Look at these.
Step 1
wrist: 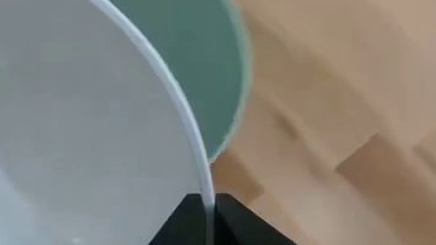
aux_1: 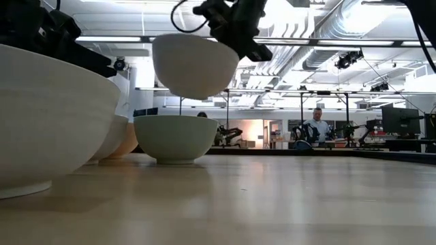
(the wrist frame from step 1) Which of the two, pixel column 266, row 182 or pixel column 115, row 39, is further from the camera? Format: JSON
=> {"value": "pixel column 266, row 182"}
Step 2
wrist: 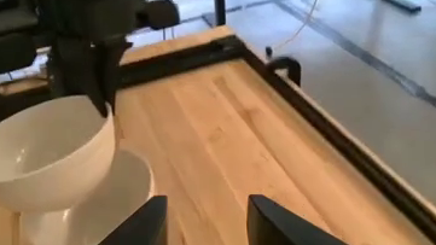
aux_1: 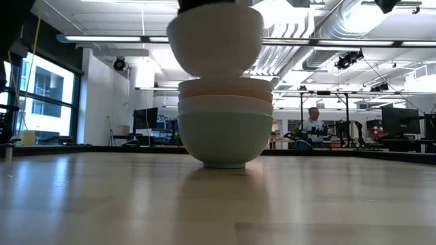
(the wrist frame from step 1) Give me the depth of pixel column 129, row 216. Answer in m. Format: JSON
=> {"value_m": 0.126}
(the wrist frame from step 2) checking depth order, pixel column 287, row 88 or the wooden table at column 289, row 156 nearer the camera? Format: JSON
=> {"value": "wooden table at column 289, row 156"}
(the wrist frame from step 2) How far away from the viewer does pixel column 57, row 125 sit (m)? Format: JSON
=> {"value_m": 0.446}
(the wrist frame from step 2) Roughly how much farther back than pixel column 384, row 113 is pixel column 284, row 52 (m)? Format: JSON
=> {"value_m": 0.660}
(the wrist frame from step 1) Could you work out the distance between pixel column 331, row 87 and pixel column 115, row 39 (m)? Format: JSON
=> {"value_m": 0.200}
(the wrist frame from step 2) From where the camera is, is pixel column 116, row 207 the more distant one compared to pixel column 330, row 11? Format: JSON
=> {"value": false}
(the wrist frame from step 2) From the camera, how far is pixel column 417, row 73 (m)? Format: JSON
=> {"value_m": 2.603}
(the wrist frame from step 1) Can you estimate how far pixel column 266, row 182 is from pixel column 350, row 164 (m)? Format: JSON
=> {"value_m": 0.058}
